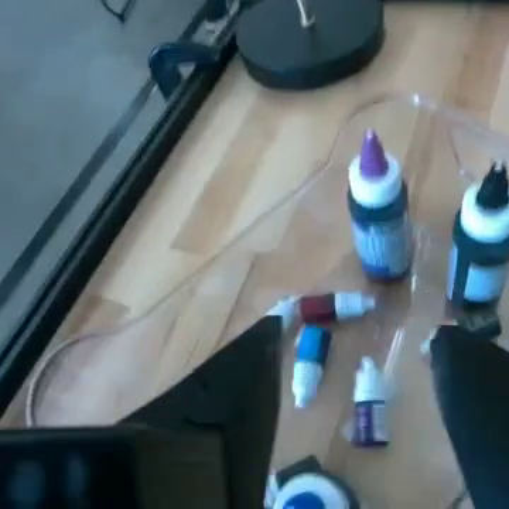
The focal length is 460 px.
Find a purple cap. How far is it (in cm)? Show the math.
Position in the image: (375, 164)
Edge pixels: (373, 130), (373, 177)
Size in pixels = 177 − 130 = 47 px
Real size ≈ 2.4 cm
Distance from the camera = focal length × real size ÷ size in pixels = 460 × 2.4 ÷ 47 = 23.5 cm
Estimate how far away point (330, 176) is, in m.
0.379
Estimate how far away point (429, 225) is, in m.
0.337
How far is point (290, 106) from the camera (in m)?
0.432
